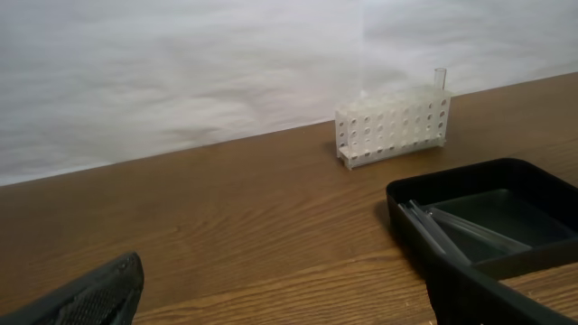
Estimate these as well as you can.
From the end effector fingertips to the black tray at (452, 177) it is 34 cm.
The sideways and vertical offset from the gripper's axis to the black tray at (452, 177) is 20 cm right and 10 cm down.
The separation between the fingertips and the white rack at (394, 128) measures 42 cm.
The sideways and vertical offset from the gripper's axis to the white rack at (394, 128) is 15 cm right and 9 cm down.
